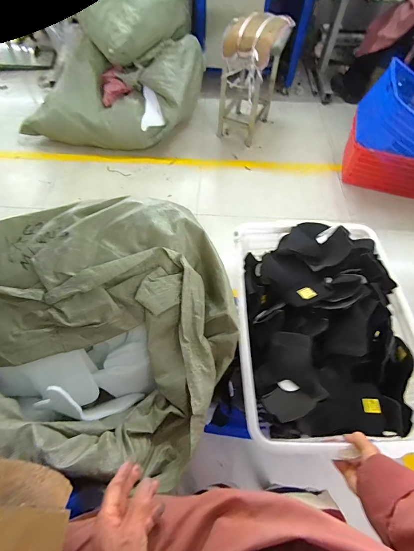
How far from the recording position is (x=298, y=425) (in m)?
0.634

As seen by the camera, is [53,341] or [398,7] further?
[398,7]

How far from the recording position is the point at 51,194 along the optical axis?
1.500m

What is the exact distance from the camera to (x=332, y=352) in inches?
26.94

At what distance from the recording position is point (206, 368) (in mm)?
636

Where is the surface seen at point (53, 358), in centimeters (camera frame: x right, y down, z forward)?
(-32.0, 17.4, 60.9)

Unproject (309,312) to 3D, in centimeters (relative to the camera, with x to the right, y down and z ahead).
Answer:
(25.3, 9.2, 71.9)

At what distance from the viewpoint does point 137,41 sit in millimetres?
1410

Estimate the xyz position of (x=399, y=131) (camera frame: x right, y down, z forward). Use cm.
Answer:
(84.1, -62.9, 127.4)

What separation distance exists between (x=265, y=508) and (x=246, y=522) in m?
0.032

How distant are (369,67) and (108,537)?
2465mm

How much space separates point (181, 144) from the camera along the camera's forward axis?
1.631m

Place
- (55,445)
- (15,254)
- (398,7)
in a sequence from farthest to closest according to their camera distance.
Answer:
(398,7) > (15,254) > (55,445)

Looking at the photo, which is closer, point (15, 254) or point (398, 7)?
point (15, 254)

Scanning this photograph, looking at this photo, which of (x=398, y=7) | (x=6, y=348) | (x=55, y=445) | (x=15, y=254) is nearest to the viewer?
(x=55, y=445)

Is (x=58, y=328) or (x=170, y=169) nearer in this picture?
(x=58, y=328)

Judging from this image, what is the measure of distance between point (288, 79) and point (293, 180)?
3.065 ft

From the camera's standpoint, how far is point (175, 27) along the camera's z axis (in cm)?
156.5

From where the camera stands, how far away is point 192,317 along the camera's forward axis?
2.170 feet

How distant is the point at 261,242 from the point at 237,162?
0.916 meters

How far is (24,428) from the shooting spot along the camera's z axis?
18.92 inches

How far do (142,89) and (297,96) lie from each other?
1.134 metres

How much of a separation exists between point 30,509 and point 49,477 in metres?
0.036
